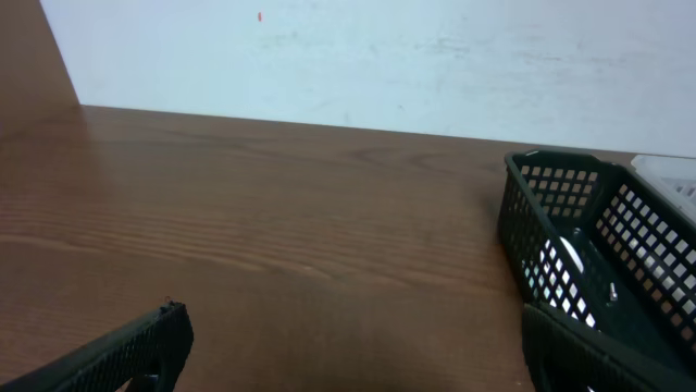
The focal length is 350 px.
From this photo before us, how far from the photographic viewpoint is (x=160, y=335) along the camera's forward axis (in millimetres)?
84

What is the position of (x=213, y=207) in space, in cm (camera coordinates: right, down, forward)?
(-15.8, 1.2, 40.4)

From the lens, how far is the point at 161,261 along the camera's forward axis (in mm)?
329

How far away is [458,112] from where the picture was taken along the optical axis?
1.938 feet

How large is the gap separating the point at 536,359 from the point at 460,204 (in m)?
0.37

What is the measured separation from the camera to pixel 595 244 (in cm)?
38.0

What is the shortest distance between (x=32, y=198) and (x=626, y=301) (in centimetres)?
62.5

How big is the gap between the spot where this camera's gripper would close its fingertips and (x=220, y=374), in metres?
0.20

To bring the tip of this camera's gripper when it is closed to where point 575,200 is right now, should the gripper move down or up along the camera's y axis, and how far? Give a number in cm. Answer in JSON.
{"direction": "up", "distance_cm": 2.9}

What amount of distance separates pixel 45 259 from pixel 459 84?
56.7 cm

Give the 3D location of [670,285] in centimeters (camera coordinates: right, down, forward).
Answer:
(27.7, 7.7, 30.3)

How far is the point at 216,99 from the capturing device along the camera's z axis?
0.61 metres

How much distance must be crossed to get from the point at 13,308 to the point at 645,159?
60.3 centimetres

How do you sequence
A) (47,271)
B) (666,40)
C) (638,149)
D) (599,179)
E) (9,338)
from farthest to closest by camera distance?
(638,149) > (666,40) > (599,179) > (47,271) > (9,338)

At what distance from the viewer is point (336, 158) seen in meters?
0.52

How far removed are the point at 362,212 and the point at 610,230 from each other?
0.26 m

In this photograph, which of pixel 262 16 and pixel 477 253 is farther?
pixel 262 16

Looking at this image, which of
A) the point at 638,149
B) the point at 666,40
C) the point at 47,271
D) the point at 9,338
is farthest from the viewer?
the point at 638,149

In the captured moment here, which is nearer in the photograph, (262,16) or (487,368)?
(487,368)

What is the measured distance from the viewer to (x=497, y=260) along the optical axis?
0.36 m

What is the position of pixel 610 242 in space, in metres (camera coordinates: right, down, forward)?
(0.275, 0.048, 0.372)

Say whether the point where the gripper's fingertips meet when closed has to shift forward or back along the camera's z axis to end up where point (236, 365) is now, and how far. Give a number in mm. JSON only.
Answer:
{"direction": "forward", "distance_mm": 157}

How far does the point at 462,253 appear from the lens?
0.37 m

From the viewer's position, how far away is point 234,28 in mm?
542

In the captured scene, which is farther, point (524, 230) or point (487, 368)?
point (524, 230)

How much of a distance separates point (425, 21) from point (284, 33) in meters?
0.21

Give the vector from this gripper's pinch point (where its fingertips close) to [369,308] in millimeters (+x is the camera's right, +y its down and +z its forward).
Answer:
(16, 61, 206)
